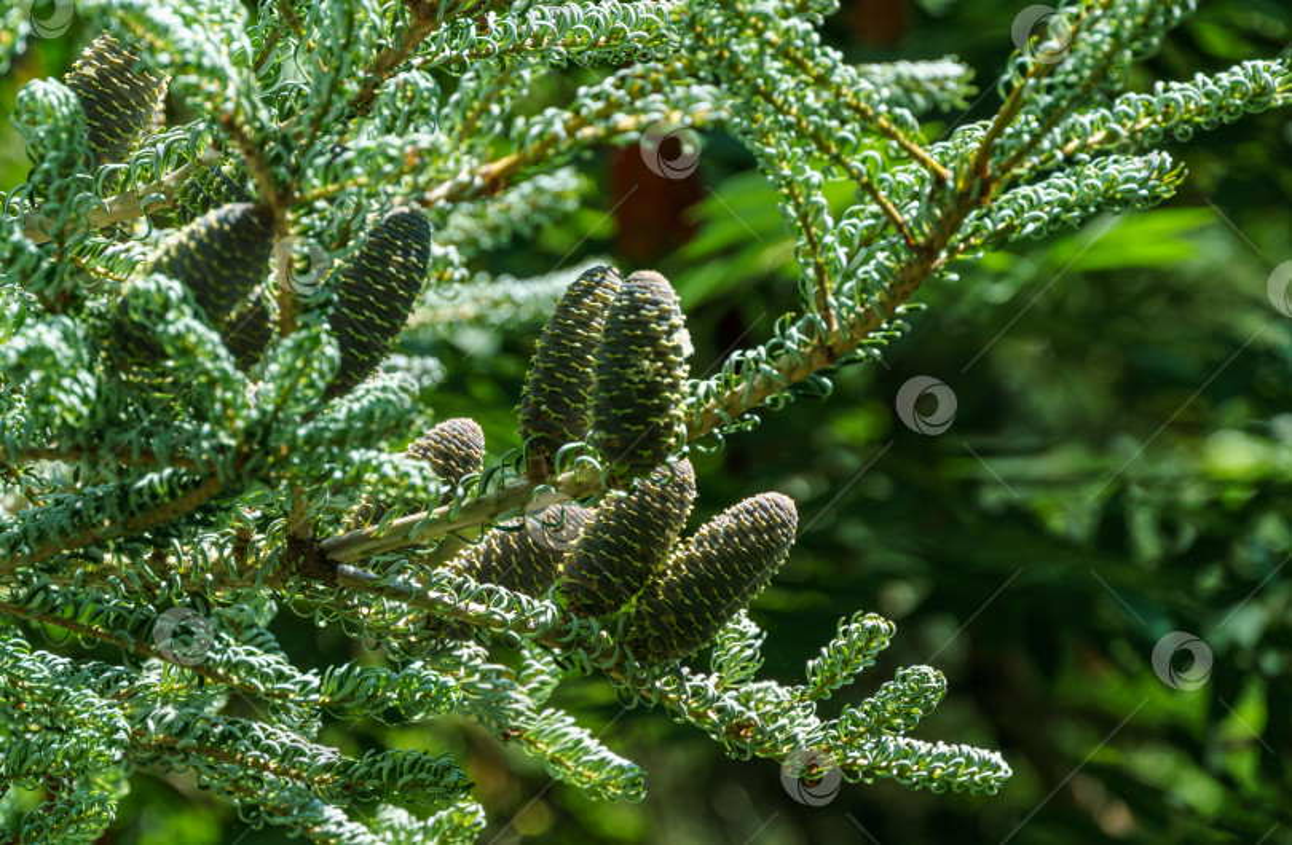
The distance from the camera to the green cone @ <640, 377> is 0.55 m.
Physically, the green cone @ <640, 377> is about 0.06 m in length.
